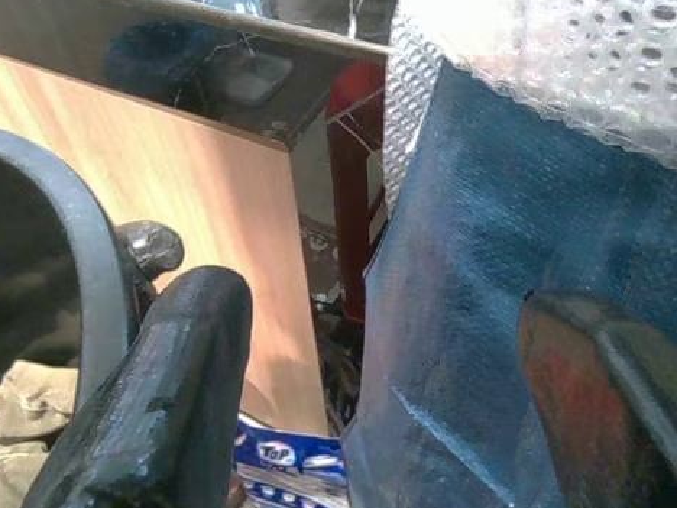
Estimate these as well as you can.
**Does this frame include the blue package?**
yes

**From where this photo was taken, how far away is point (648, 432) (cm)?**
6.3 cm

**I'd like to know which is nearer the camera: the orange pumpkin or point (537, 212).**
I'd need a view that shows the orange pumpkin, and this one doesn't.

